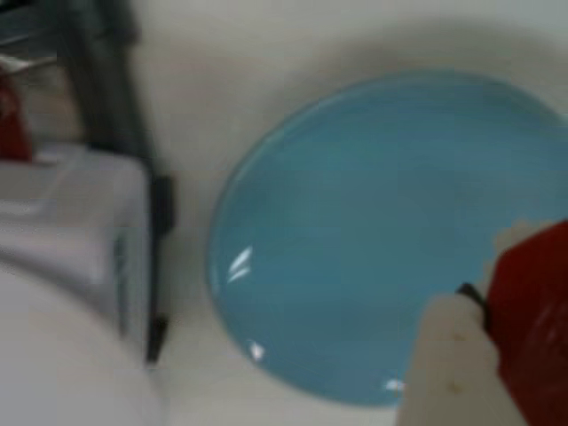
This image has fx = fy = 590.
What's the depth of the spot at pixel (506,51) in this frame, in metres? Roughly 0.218 metres.
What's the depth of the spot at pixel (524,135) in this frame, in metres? Roughly 0.225 metres.
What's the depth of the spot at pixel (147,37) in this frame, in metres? Roughly 0.214 metres.
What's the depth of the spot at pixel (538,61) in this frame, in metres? Roughly 0.220 metres.
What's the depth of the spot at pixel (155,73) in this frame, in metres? Roughly 0.219 metres.
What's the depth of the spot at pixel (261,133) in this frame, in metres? Roughly 0.232 metres.
